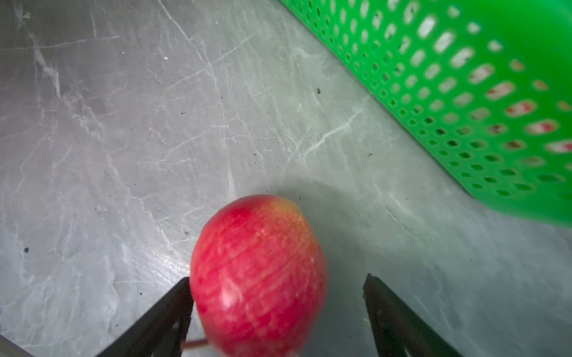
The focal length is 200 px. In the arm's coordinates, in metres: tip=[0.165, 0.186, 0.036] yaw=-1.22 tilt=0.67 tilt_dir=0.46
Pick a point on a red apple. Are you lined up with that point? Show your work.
Red apple: at (259, 265)
Spot straight below the gripper: (281, 288)
Gap right in the picture ≈ -0.005 m
Gap up in the picture ≈ 0.016 m
Picture right, in the arm's axes = (cos(yaw), sin(yaw)) = (cos(-1.22), sin(-1.22)) = (0.344, -0.939)
Picture up, in the arm's axes = (-sin(yaw), cos(yaw)) = (0.939, 0.344)
Move = gap right × picture right + gap up × picture up = -0.005 × (0.344, -0.939) + 0.016 × (0.939, 0.344) = (0.013, 0.010) m
Target = tip + move = (0.165, 0.186) + (0.013, 0.010) = (0.178, 0.196) m
Length of the move = √(0.013² + 0.010²) = 0.016 m
Lined up (within 0.02 m)? 0.016 < 0.02, so yes
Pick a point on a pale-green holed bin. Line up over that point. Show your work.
Pale-green holed bin: at (465, 66)
Spot straight below the gripper: (281, 288)
Gap right in the picture ≈ 0.063 m
Gap up in the picture ≈ 0.077 m
Picture right, in the arm's axes = (cos(yaw), sin(yaw)) = (cos(-1.22), sin(-1.22)) = (0.344, -0.939)
Picture up, in the arm's axes = (-sin(yaw), cos(yaw)) = (0.939, 0.344)
Move = gap right × picture right + gap up × picture up = 0.063 × (0.344, -0.939) + 0.077 × (0.939, 0.344) = (0.094, -0.033) m
Target = tip + move = (0.165, 0.186) + (0.094, -0.033) = (0.259, 0.153) m
Length of the move = √(0.094² + (-0.033)²) = 0.100 m
Lined up to begin with (within 0.02 m)? 0.100 ≥ 0.02, so no
